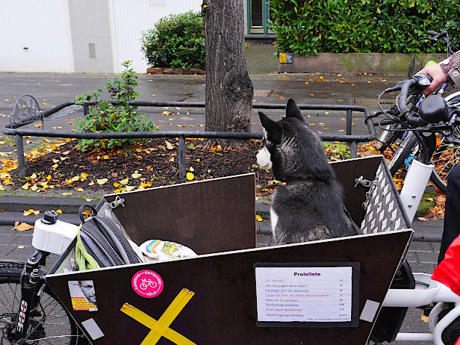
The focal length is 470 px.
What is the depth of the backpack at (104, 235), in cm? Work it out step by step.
Endpoints: (74, 260), (143, 260)
True span ≈ 30.8 cm
Apparent span = 143 - 74 = 69 px
Depth = focal length × true span / apparent span = 470 × 30.8 / 69 = 209.8 cm
